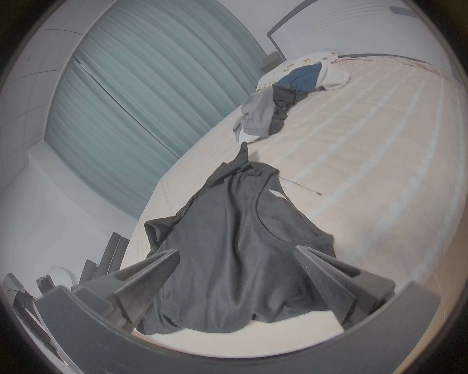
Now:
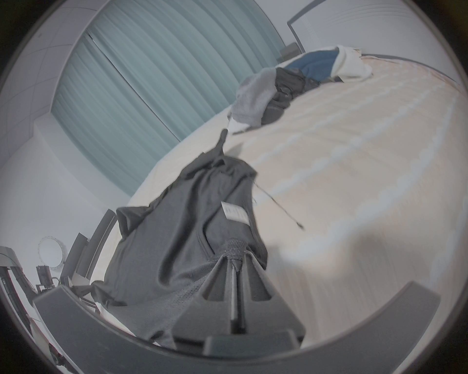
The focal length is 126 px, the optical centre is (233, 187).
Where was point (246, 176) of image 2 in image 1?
[272, 173]
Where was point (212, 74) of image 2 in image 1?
[204, 90]
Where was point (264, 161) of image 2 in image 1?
[282, 162]
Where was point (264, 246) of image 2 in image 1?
[301, 211]
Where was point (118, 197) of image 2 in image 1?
[122, 219]
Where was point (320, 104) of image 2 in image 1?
[312, 113]
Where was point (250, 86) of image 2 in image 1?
[257, 105]
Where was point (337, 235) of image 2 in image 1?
[341, 193]
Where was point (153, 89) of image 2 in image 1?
[148, 110]
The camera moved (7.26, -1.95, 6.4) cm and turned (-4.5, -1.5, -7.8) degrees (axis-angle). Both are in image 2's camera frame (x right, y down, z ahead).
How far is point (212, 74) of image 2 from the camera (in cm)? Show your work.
Same point in image 1: (204, 90)
Lens distortion: too large to triangulate
Depth by eye ≈ 105.8 cm
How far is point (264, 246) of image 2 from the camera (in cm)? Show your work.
Same point in image 1: (301, 211)
Lens distortion: too large to triangulate
Depth by eye ≈ 11.0 cm
